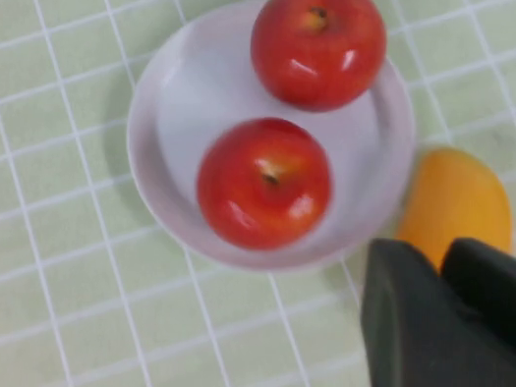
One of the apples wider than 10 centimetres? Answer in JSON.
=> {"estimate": false}
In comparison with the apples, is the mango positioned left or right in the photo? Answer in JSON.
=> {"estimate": "right"}
